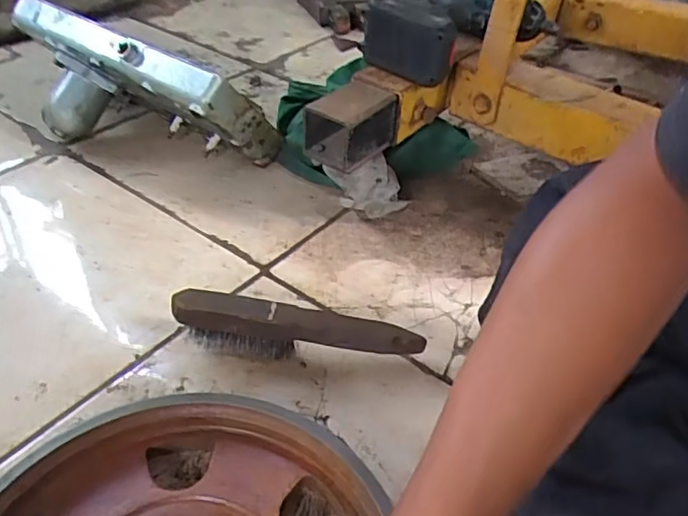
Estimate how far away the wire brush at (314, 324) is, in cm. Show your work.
Edge pixels: (171, 304), (425, 347)
Actual size parallel to the image plane ≈ 25.1 cm
Apparent size = √((425 − 171)² + (347 − 304)²) = 258 px
Focal length ≈ 590 px
Distance from the camera = focal length × actual size / apparent size = 590 × 25.1 / 258 = 57.4 cm
